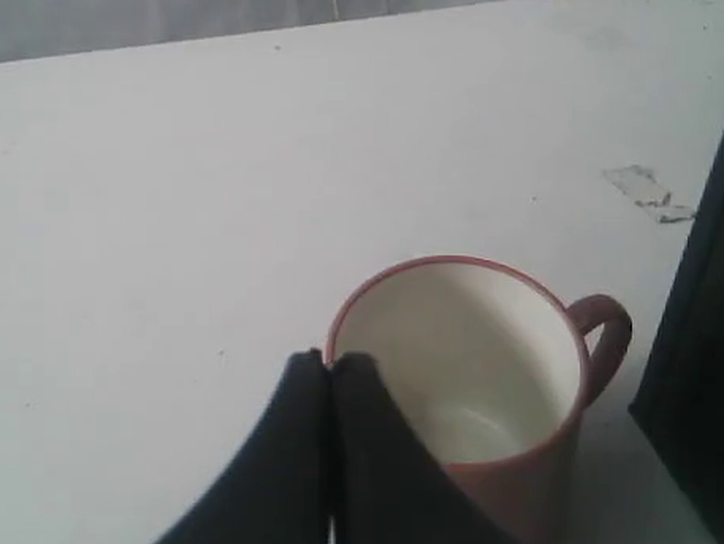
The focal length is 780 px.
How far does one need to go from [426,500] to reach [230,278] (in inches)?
13.24

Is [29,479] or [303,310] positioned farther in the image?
[303,310]

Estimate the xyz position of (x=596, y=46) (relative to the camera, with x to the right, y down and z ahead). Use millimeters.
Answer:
(161, -155, 538)

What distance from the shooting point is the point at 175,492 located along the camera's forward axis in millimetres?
325

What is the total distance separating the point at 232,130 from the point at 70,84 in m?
0.144

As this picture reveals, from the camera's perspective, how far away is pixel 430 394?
0.329 meters

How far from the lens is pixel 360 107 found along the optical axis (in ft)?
1.656

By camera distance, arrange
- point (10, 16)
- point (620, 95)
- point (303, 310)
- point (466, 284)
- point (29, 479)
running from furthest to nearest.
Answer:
1. point (10, 16)
2. point (620, 95)
3. point (303, 310)
4. point (29, 479)
5. point (466, 284)

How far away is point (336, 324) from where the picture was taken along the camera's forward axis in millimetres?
264

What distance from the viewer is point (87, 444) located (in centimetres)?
34.2

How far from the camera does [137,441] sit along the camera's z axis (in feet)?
1.122

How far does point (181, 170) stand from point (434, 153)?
0.155 m

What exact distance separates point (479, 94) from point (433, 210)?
11.5 centimetres

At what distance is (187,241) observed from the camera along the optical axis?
42.7cm

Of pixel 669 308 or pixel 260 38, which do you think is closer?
pixel 669 308

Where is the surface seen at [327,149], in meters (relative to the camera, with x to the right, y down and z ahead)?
(-0.021, -0.075, 0.476)

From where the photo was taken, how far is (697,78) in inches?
19.92

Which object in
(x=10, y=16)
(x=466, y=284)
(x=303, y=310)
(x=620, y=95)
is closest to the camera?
(x=466, y=284)

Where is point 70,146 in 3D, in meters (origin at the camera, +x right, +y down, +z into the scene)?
(-0.190, -0.081, 0.495)

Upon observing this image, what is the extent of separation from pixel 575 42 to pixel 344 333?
36.7 centimetres

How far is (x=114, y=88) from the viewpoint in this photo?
1.771ft

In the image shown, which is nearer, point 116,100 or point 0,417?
point 0,417

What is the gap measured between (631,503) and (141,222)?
285 mm
